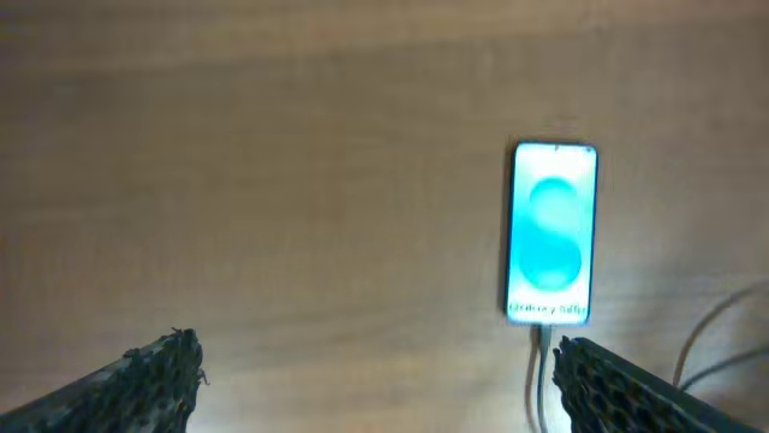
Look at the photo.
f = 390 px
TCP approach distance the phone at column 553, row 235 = 0.236 m
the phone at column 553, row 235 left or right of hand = Right
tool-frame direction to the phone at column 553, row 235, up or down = Down
